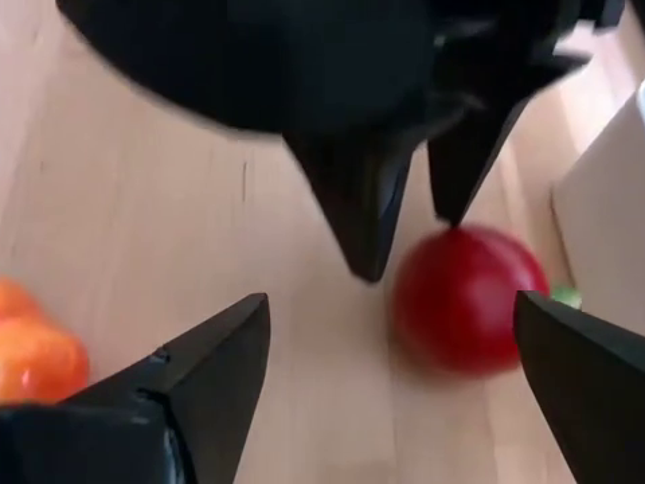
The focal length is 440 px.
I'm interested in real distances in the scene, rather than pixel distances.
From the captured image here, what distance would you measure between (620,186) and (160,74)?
0.714ft

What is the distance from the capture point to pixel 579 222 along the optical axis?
238 millimetres

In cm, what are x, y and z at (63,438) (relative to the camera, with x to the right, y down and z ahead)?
(-2.6, 2.0, 4.5)

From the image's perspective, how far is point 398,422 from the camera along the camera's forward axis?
20.1 cm

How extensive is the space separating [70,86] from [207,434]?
0.821 feet

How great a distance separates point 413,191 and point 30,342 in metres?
0.194

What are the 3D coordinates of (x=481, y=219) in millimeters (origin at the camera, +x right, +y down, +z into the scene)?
(94, -13, 254)

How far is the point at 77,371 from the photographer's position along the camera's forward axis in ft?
0.528

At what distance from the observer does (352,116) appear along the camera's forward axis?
0.072m

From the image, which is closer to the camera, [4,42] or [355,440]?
[355,440]

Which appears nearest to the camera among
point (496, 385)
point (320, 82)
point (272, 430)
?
point (320, 82)

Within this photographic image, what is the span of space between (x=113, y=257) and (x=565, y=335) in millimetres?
200

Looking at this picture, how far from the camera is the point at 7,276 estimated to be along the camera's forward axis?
0.207 metres

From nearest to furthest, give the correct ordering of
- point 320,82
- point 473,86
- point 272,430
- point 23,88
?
point 320,82
point 473,86
point 272,430
point 23,88

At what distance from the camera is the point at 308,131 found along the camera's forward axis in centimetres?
6.9

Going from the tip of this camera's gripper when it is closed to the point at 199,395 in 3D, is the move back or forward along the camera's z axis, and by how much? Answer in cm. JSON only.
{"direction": "back", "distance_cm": 3.6}

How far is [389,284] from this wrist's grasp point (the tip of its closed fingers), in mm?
122

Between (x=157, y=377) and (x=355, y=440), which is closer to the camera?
(x=157, y=377)

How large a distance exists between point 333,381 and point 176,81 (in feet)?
0.538

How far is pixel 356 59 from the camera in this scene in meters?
0.068

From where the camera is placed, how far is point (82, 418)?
47mm

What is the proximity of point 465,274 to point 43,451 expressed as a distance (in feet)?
0.526

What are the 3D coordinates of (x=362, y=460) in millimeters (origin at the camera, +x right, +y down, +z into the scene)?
(18, 96, 193)

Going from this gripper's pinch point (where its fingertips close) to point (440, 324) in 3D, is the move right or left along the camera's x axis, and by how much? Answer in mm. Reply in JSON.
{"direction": "right", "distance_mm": 32}

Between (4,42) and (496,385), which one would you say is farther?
(4,42)

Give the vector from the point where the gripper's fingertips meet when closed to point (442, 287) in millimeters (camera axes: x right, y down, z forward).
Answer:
(33, 0, 71)

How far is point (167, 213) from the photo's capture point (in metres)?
0.230
